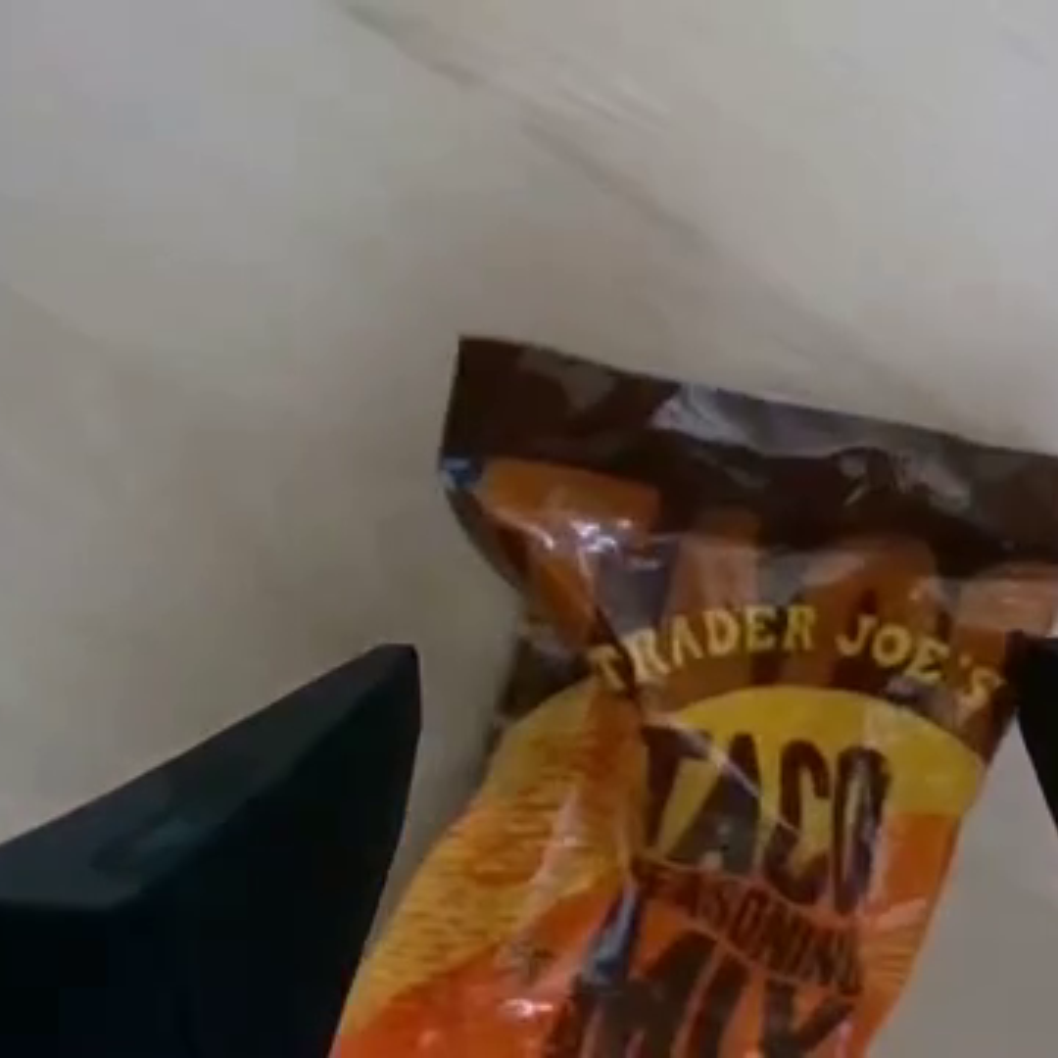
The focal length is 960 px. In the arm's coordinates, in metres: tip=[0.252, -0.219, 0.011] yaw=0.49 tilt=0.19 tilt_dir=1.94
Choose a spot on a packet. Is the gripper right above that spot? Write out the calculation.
Packet: pixel (783, 562)
Spot straight below the gripper: (712, 689)
Gap right in the image ~ 0.007 m
Gap up in the image ~ 0.017 m
Image right, in the arm's axes = (cos(yaw), sin(yaw)) = (cos(0.49), sin(0.49)) = (0.882, 0.471)
Image up, in the arm's axes = (-sin(yaw), cos(yaw)) = (-0.471, 0.882)
Move = gap right * image right + gap up * image up = 0.007 * (0.882, 0.471) + 0.017 * (-0.471, 0.882) = (-0.002, 0.018) m
Target = tip + move = (0.252, -0.219) + (-0.002, 0.018) = (0.250, -0.201) m
Distance to move = sqrt((-0.002)**2 + 0.018**2) = 0.018 m
Lined up (within 0.02 m)? 0.018 < 0.02, so yes
